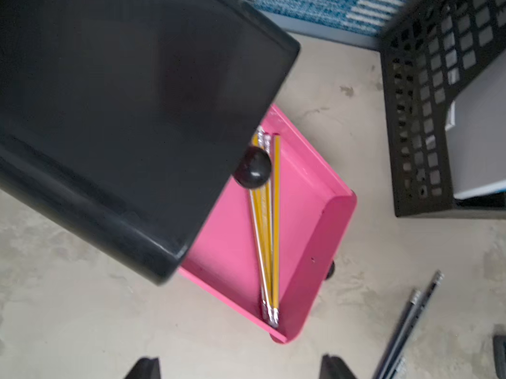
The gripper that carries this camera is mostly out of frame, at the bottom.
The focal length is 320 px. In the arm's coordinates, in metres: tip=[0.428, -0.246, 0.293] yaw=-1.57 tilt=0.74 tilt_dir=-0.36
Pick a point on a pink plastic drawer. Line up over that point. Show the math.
Pink plastic drawer: pixel (316, 197)
Going straight down, the gripper lands at: (170, 296)
Error right in the picture ~ 0.162 m
Error up in the picture ~ 0.103 m
Picture right, in the arm's axes = (cos(yaw), sin(yaw)) = (cos(-1.57), sin(-1.57)) = (0.001, -1.000)
Picture up, in the arm's axes = (-sin(yaw), cos(yaw)) = (1.000, 0.001)
Move = error right * picture right + error up * picture up = 0.162 * (0.001, -1.000) + 0.103 * (1.000, 0.001) = (0.103, -0.162) m
New position = tip + move = (0.428, -0.246) + (0.103, -0.162) = (0.531, -0.408) m
Length of the move = sqrt(0.103**2 + (-0.162)**2) = 0.192 m
Lined up to begin with (within 0.02 m)? 0.192 >= 0.02, so no
